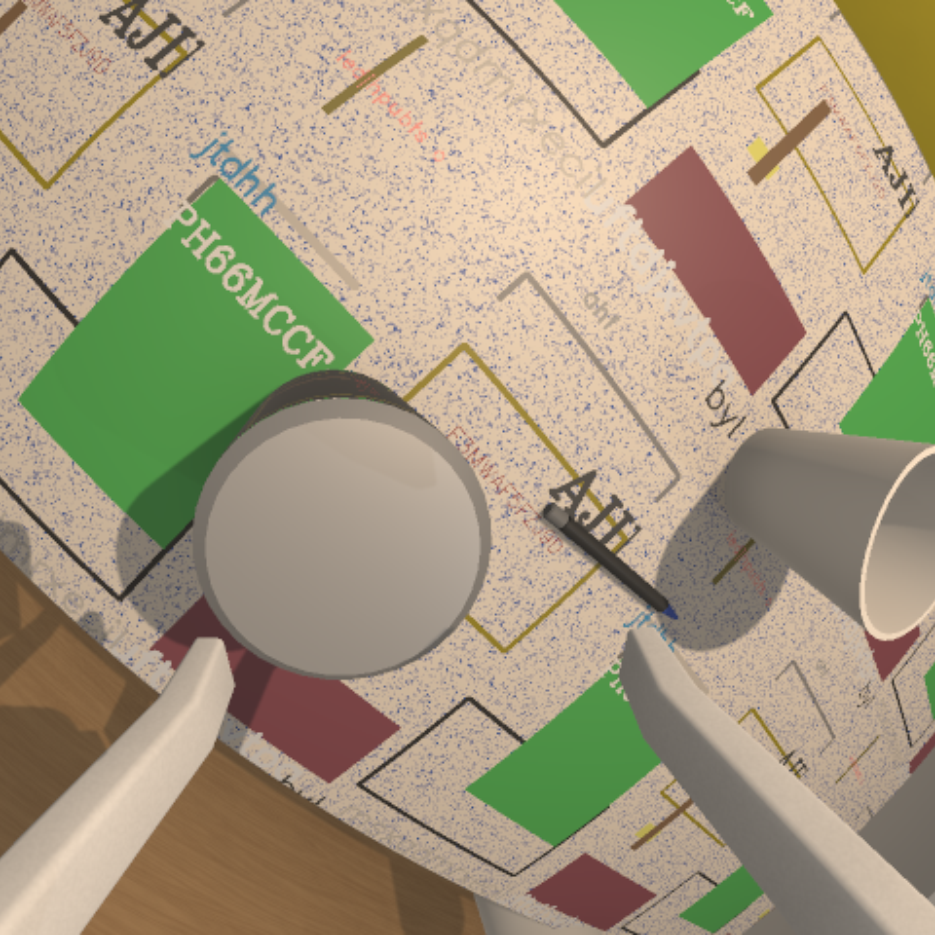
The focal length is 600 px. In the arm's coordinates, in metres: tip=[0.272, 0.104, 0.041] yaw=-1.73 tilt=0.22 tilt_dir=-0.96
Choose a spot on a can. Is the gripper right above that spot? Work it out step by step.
Can: pixel (341, 530)
Where the gripper would land: (396, 575)
Error right in the image ≈ -0.012 m
Error up in the image ≈ 0.013 m
Image right, in the arm's axes = (cos(yaw), sin(yaw)) = (cos(-1.73), sin(-1.73)) = (-0.159, -0.987)
Image up, in the arm's axes = (-sin(yaw), cos(yaw)) = (0.987, -0.159)
Move = error right × image right + error up × image up = -0.012 × (-0.159, -0.987) + 0.013 × (0.987, -0.159) = (0.015, 0.010) m
Goal = tip + move = (0.272, 0.104) + (0.015, 0.010) = (0.287, 0.114) m
Distance to move = √(0.015² + 0.010²) = 0.018 m
Lined up (within 0.02 m)? 0.018 < 0.02, so yes
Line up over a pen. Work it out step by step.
Pen: pixel (608, 560)
Where the gripper would land: (396, 575)
Error right in the image ≈ 0.111 m
Error up in the image ≈ -0.048 m, ignoring height (the point only appears above the landing spot because of the viewpoint)
Image right, in the arm's axes = (cos(yaw), sin(yaw)) = (cos(-1.73), sin(-1.73)) = (-0.159, -0.987)
Image up, in the arm's axes = (-sin(yaw), cos(yaw)) = (0.987, -0.159)
Move = error right × image right + error up × image up = 0.111 × (-0.159, -0.987) + (-0.048) × (0.987, -0.159) = (-0.065, -0.102) m
Goal = tip + move = (0.272, 0.104) + (-0.065, -0.102) = (0.207, 0.002) m
Distance to move = √((-0.065)² + (-0.102)²) = 0.121 m
Lined up already (within 0.02 m)? 0.121 ≥ 0.02, so no
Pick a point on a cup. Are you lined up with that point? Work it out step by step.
Cup: pixel (840, 511)
Where the gripper would land: (396, 575)
Error right in the image ≈ 0.174 m
Error up in the image ≈ -0.006 m, ignoring height (the point only appears above the landing spot because of the viewpoint)
Image right, in the arm's axes = (cos(yaw), sin(yaw)) = (cos(-1.73), sin(-1.73)) = (-0.159, -0.987)
Image up, in the arm's axes = (-sin(yaw), cos(yaw)) = (0.987, -0.159)
Move = error right × image right + error up × image up = 0.174 × (-0.159, -0.987) + (-0.006) × (0.987, -0.159) = (-0.034, -0.171) m
Goal = tip + move = (0.272, 0.104) + (-0.034, -0.171) = (0.238, -0.067) m
Distance to move = √((-0.034)² + (-0.171)²) = 0.174 m
Lined up (within 0.02 m)? 0.174 ≥ 0.02, so no
